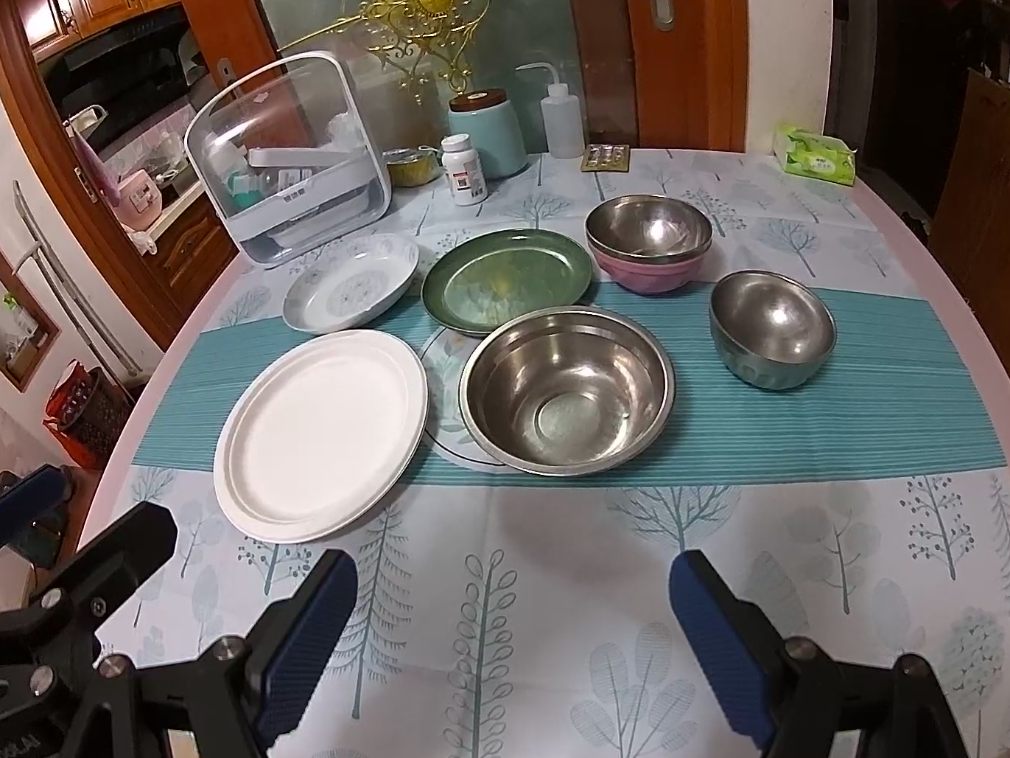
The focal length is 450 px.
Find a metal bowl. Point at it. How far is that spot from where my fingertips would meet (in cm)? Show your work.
Where the fingertips would meet: at (516, 556), depth ≈ 12.9 cm
Metal bowl: at (566, 391), depth ≈ 36.4 cm
Forward = object depth - fingertip depth = 36.4 - 12.9 = 23.5 cm
Right of the fingertips ≈ 4.3 cm
Down from the fingertips ≈ -6.9 cm
Total distance = √(forward² + right² + down²) = √(23.5² + 4.3² + (-6.9)²) = 24.9 cm
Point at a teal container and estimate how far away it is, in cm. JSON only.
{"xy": [484, 114], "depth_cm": 52.4}
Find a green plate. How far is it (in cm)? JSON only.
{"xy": [496, 277], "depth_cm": 45.9}
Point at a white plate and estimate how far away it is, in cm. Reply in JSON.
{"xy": [325, 430], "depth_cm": 38.3}
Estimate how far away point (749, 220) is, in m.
0.472
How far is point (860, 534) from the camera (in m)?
0.251
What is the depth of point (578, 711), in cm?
23.2
